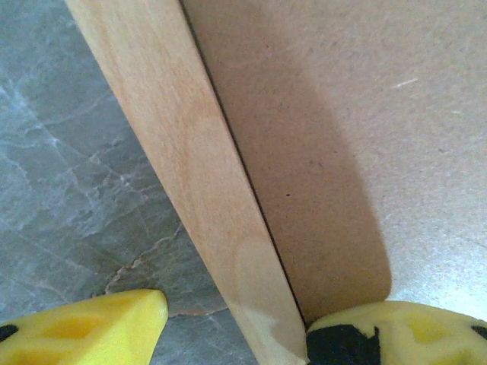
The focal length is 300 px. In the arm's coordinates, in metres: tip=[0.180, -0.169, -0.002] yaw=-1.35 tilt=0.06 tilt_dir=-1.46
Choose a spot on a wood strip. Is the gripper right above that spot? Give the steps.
Wood strip: pixel (141, 43)
Spot straight below the gripper: (243, 293)
Gap right in the picture ≈ -0.018 m
Gap up in the picture ≈ 0.073 m
Picture right, in the arm's axes = (cos(yaw), sin(yaw)) = (cos(-1.35), sin(-1.35)) = (0.219, -0.976)
Picture up, in the arm's axes = (-sin(yaw), cos(yaw)) = (0.976, 0.219)
Move = gap right · picture right + gap up · picture up = -0.018 · (0.219, -0.976) + 0.073 · (0.976, 0.219) = (0.067, 0.034) m
Goal = tip + move = (0.180, -0.169) + (0.067, 0.034) = (0.247, -0.135) m
Distance to move = √(0.067² + 0.034²) = 0.075 m
Lined up (within 0.02 m)? 0.075 ≥ 0.02, so no
